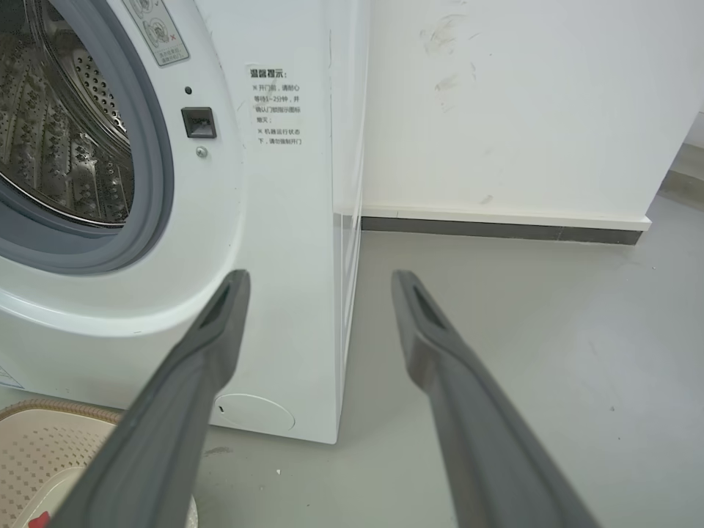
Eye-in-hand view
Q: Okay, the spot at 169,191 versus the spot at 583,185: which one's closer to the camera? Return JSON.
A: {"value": "spot at 169,191"}
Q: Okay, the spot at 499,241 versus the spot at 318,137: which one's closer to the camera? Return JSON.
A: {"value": "spot at 318,137"}
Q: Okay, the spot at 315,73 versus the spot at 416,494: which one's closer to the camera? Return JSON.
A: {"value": "spot at 315,73"}
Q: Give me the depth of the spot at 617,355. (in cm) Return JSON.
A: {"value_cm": 69.0}
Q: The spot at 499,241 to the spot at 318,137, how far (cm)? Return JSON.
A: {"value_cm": 82.7}
